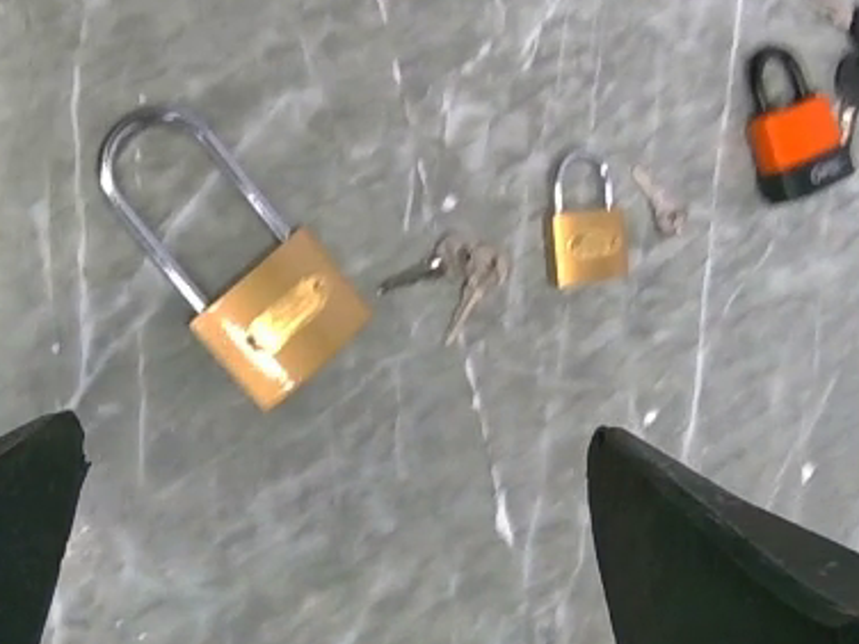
The width across the orange padlock near (796, 138) works out to 4.2 centimetres.
The estimated depth of the orange padlock near (796, 138) from the camera is 41.3 centimetres.
In real life, the brass padlock near (588, 238) is about 5.7 centimetres long.
At its longest, the orange padlock near (796, 138) measures roughly 7.3 centimetres.
From the lens, the brass padlock near (588, 238) is about 38.3 centimetres away.
